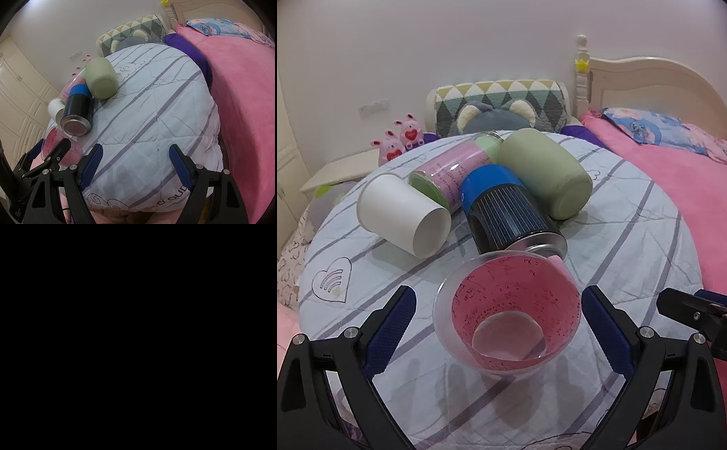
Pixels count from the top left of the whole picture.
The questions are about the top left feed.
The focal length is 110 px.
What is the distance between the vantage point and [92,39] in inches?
37.26

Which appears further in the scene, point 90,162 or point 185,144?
point 185,144

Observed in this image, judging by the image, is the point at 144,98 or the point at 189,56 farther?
the point at 189,56

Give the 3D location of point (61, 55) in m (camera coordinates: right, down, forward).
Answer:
(-1.090, -0.925, 1.069)

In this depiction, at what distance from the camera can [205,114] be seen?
133 millimetres

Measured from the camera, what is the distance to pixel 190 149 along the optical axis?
113 millimetres

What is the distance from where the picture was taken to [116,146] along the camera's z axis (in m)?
0.149

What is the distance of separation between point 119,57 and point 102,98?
22.2cm

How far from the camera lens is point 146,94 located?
0.180 metres

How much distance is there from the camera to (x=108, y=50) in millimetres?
898

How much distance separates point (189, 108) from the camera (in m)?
0.134

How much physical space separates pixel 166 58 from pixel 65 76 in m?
1.861

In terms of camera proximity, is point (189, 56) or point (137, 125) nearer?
point (137, 125)

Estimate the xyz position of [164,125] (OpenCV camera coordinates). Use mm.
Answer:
(38, 9, 135)

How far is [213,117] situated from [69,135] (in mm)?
311

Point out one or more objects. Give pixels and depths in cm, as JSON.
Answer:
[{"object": "pink tube", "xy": [66, 91], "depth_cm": 24.7}, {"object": "blue-capped can", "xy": [77, 110], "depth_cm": 17.3}]

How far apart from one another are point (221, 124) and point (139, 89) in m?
0.476

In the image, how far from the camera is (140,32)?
2.274 ft
